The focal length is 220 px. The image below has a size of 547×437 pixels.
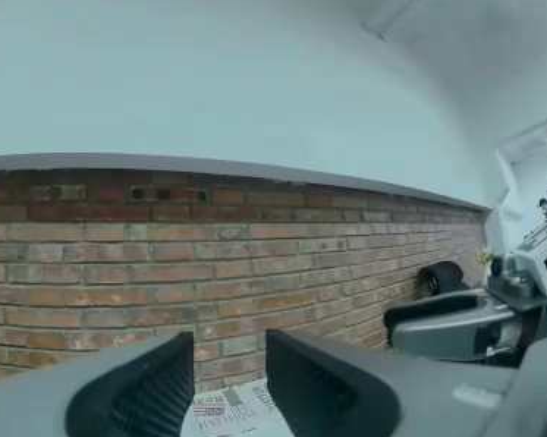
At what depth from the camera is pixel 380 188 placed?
97.5 centimetres

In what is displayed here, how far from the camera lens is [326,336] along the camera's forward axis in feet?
2.494

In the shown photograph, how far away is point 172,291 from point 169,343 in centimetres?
54.2

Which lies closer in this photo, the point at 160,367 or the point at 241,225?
the point at 160,367

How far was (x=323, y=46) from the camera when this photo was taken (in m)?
0.977

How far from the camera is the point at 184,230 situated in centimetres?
59.9

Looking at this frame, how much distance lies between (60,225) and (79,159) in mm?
198

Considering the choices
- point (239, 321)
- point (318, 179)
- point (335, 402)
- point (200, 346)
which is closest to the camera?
point (335, 402)

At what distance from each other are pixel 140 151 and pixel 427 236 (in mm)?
1528

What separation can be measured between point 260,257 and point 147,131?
493 millimetres

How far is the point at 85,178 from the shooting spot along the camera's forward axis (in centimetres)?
48.3

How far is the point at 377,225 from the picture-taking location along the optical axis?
40.72 inches

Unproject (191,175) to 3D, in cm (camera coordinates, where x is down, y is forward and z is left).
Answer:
(-13.7, 64.6, 24.9)

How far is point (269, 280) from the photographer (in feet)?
2.289

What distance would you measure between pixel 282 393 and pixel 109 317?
23.19 inches

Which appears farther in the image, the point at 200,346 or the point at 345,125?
the point at 345,125

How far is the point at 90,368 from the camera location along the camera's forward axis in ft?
0.154

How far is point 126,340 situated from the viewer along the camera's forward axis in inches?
17.72

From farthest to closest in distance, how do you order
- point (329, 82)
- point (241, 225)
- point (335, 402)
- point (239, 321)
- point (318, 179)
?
point (329, 82), point (318, 179), point (241, 225), point (239, 321), point (335, 402)

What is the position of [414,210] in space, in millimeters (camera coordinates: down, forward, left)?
(-51, 1252, -829)

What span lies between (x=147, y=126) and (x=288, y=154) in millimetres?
405

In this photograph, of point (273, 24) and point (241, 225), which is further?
point (273, 24)

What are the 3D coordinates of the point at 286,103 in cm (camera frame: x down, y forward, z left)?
(-39.2, 72.5, -5.6)
